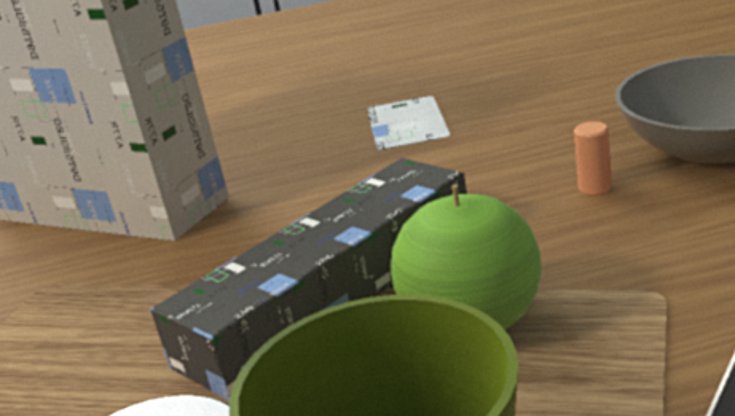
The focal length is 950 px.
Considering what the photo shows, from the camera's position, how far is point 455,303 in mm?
324

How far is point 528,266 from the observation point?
43.0 cm

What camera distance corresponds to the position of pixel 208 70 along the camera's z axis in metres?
0.919

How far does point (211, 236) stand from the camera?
608 millimetres

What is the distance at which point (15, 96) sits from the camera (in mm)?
614

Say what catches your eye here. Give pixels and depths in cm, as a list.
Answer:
- card (407, 123): 71.8 cm
- cylinder (593, 158): 55.6 cm

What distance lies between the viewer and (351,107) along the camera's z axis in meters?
0.769

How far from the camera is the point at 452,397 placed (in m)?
0.337

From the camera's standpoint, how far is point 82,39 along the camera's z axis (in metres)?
0.561
